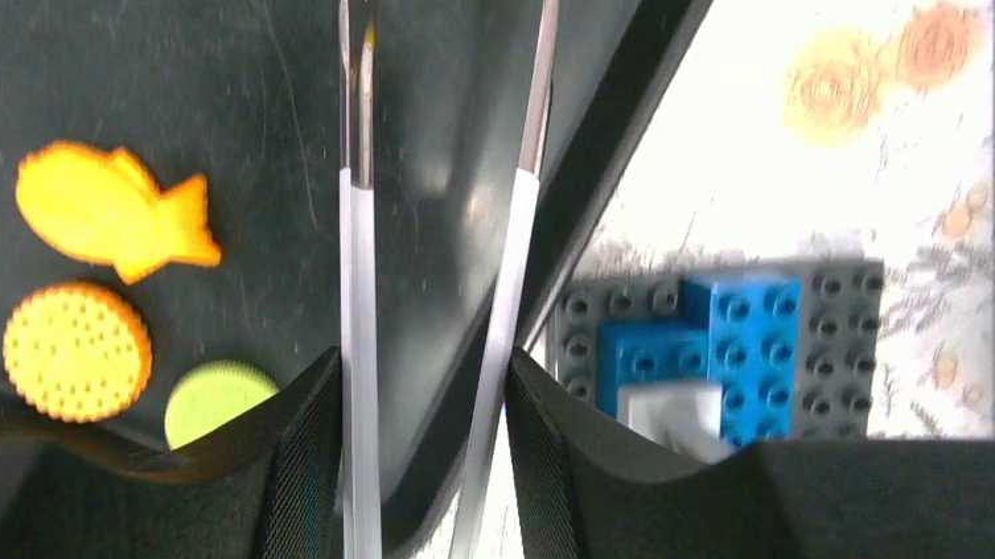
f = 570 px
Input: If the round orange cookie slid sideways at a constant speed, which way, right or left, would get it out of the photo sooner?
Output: left
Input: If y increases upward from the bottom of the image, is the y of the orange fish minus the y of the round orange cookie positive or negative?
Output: positive
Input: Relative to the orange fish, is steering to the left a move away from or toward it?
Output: toward
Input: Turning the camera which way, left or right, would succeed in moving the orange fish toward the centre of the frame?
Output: left
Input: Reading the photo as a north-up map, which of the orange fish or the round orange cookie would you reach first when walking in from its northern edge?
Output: the orange fish
